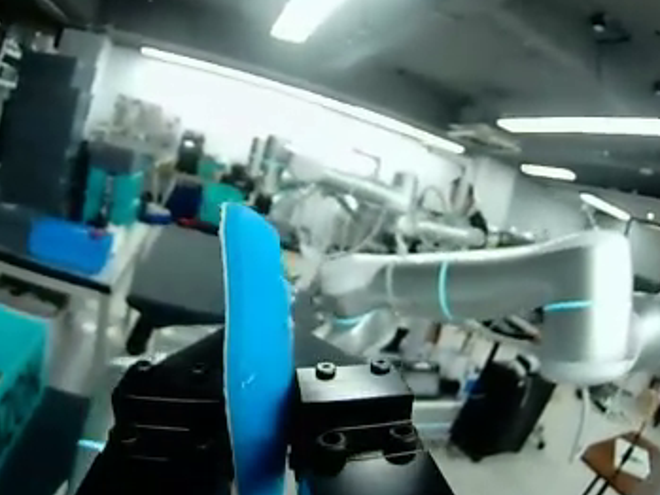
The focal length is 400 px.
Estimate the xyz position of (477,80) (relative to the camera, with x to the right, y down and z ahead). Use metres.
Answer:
(1.750, -1.808, 4.063)

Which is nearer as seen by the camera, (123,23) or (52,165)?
(52,165)

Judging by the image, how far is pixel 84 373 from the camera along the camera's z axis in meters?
1.427

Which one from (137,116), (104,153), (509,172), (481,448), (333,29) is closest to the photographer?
(104,153)

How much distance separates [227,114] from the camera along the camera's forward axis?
15.285 feet

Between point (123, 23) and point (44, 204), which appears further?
point (123, 23)

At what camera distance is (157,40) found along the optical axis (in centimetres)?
394.2

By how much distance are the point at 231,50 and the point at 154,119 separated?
1260 mm

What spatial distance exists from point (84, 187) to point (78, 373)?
3.010ft

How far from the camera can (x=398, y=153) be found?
210.19 inches

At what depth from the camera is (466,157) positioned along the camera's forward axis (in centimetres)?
545.8

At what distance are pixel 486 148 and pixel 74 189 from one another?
5.212m

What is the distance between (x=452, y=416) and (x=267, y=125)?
3982mm

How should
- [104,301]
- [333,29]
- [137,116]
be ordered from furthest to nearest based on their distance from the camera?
[137,116], [333,29], [104,301]

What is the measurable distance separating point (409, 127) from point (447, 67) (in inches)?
48.95

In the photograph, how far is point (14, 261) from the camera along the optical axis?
3.634 feet

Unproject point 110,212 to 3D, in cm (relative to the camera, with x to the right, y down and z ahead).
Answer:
(-111.0, -15.4, 181.6)

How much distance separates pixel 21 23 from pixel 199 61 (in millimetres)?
2318

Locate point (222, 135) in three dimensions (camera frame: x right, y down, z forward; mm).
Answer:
(-1322, -1386, 4684)

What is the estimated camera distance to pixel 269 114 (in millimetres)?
4796

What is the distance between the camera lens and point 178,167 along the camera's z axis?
4.128 m

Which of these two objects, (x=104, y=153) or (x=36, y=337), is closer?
(x=36, y=337)

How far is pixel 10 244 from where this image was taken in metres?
1.146
